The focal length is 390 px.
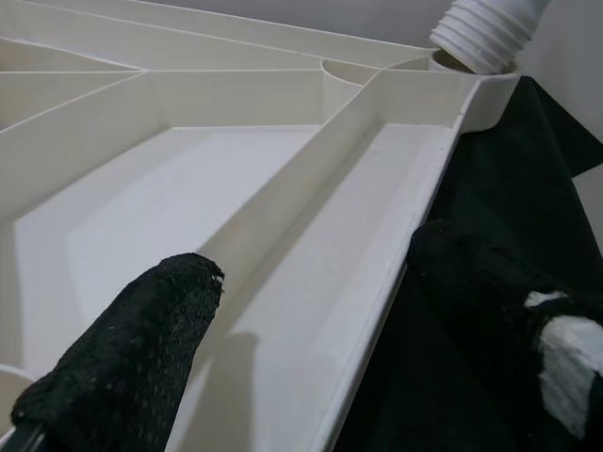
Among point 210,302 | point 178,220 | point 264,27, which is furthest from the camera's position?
point 264,27

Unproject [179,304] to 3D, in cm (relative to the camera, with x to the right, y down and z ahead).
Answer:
(-2.5, 1.6, 7.5)

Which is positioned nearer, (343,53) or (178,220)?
(178,220)

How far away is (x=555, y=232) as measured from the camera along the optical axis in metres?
0.191

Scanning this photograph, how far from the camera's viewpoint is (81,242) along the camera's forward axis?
16.7 cm

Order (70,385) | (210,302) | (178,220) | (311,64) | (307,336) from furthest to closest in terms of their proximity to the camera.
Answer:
(311,64), (178,220), (307,336), (210,302), (70,385)

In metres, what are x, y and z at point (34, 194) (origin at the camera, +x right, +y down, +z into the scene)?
(-0.136, -0.015, 0.189)

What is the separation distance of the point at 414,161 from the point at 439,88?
0.057 m

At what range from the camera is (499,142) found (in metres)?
0.265

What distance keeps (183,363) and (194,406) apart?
35 millimetres

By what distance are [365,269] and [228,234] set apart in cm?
5.7

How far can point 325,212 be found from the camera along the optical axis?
17.9 cm

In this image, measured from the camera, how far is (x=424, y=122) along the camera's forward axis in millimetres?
247

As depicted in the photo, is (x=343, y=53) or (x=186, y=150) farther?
(x=343, y=53)

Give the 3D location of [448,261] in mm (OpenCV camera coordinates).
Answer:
(30, 8, 83)

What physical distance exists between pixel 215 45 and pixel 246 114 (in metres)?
0.083

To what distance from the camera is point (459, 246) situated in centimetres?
8.2

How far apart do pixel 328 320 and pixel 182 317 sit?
66 millimetres

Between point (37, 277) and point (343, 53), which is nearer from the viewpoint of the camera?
point (37, 277)

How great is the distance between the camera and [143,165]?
0.730 ft

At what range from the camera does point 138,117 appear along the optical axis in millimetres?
234

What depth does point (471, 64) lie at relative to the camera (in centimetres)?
22.9

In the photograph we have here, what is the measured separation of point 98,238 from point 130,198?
34 mm
